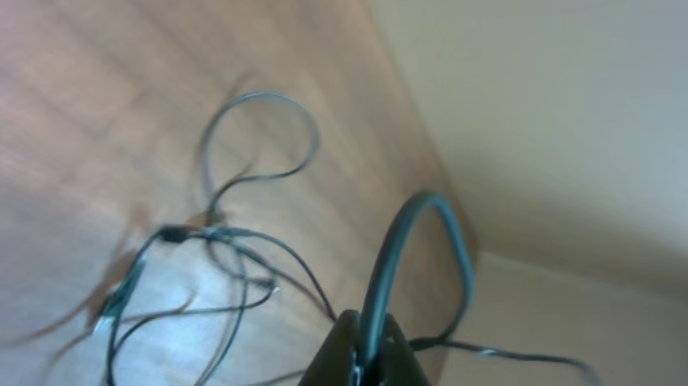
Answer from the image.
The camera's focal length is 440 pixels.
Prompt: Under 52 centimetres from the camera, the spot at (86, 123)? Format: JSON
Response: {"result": true}

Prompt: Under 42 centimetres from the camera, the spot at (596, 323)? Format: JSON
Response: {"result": false}

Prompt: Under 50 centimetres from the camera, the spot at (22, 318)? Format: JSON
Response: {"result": true}

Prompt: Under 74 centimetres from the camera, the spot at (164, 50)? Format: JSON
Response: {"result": true}

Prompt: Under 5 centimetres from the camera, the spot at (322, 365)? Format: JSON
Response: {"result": false}

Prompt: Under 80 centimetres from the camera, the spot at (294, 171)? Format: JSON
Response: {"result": true}

